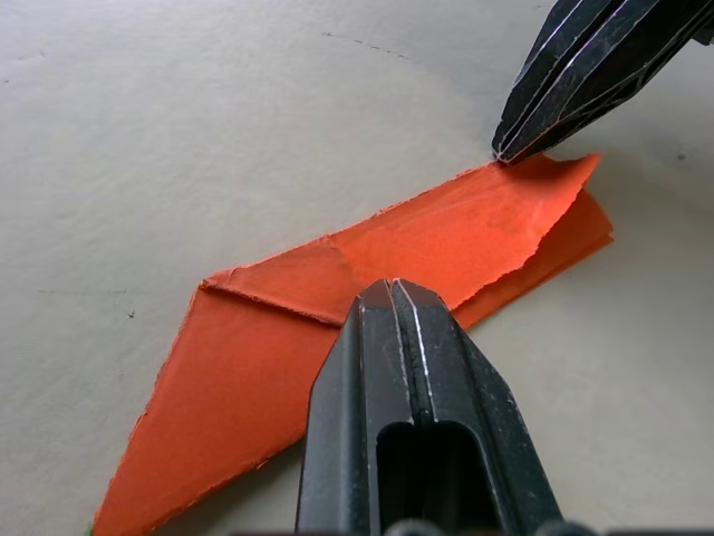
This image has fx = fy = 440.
In the actual world, the point at (356, 84) is how far from the point at (41, 187)? I need it in millimeters. Tell me briefly.
Answer:
Around 103 millimeters, point to point.
How far away does the point at (492, 281) sit from the point where this was shot? I need it in millimeters. Tell me briefly.
Answer:
About 114 millimeters from the camera.
How far is the point at (41, 187) from me, looking through this camera? I need it in millimeters. Tell me briefly.
Answer:
The camera is 122 millimeters from the point at (41, 187).
How far does the camera sit from the point at (239, 201)? I need it in millimeters. Tell me briefly.
Answer:
I'd estimate 125 millimeters.
The point at (428, 109) or the point at (111, 458), farther from camera? Tell me briefly.
Answer:
I think the point at (428, 109).
